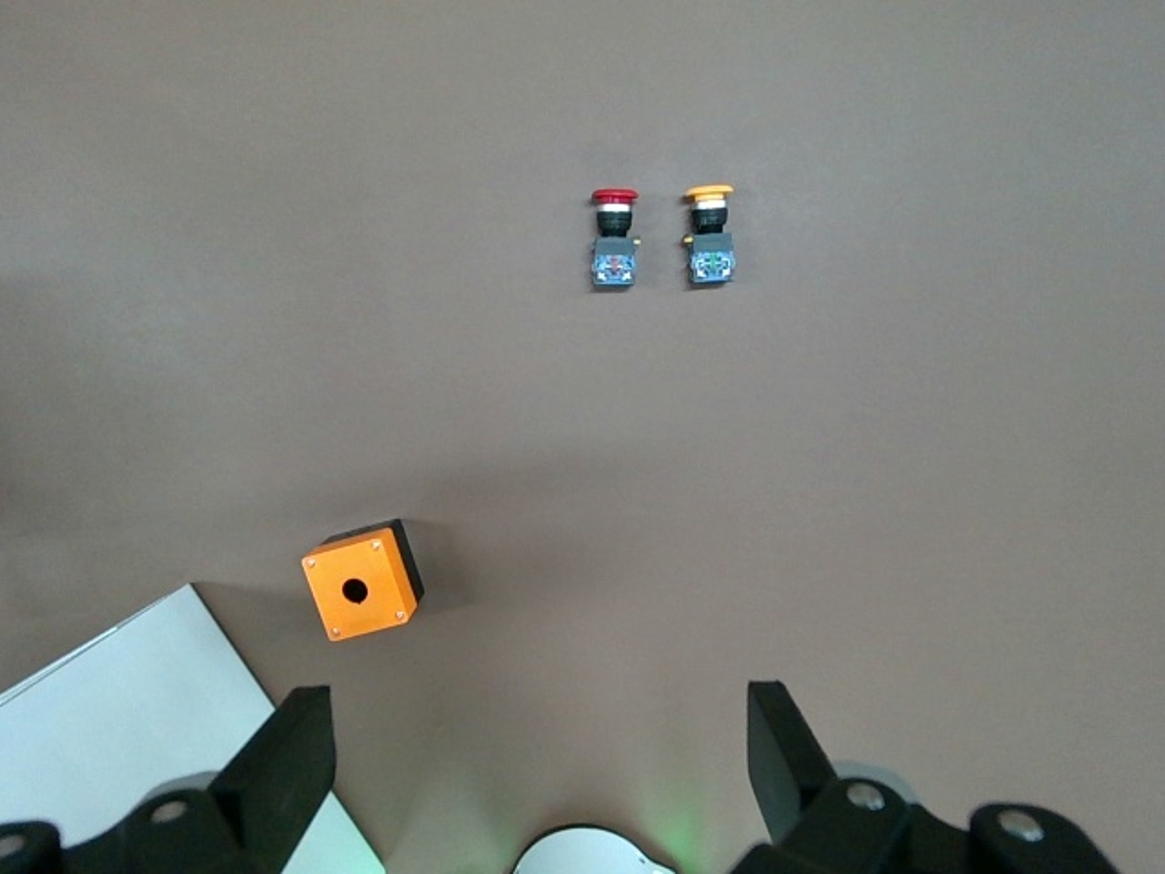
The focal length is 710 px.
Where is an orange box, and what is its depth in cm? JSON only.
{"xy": [361, 572], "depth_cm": 58.8}
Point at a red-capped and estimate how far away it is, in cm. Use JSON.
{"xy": [608, 195], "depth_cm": 57.0}
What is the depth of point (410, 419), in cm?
62.9
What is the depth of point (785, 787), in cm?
12.1
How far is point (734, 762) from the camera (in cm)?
68.3
